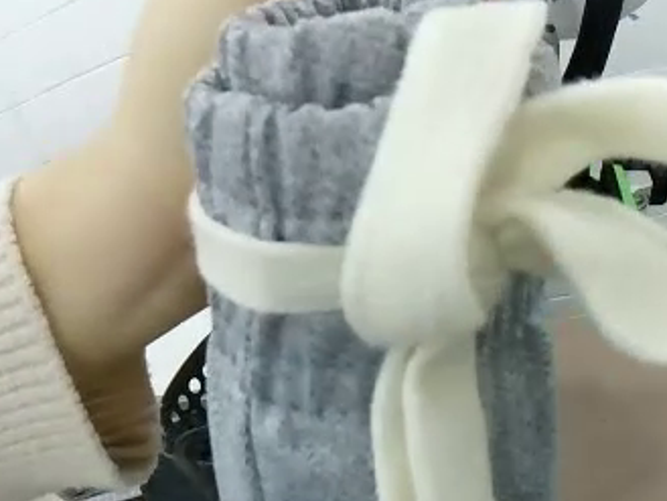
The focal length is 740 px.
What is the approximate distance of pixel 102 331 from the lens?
0.454 feet

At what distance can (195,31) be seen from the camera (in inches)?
4.77

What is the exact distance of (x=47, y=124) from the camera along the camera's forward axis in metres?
1.887

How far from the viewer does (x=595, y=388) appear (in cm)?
72.9

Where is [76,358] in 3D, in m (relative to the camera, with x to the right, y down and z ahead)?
(-0.052, 0.021, 0.141)

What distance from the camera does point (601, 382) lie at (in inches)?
28.89

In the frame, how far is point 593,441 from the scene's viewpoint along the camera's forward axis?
0.668m

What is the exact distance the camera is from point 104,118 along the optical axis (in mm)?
1858

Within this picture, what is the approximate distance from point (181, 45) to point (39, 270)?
0.051 meters

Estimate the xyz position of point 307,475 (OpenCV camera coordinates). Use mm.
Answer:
(-3, 28, 90)

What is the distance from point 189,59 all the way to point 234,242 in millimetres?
53

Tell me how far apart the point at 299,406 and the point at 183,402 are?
638 millimetres

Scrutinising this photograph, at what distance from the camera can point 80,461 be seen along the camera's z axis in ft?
0.482

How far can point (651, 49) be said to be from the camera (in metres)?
1.518

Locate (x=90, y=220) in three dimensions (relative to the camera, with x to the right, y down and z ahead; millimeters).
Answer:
(-45, -6, 131)

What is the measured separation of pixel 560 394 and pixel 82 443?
0.674 metres
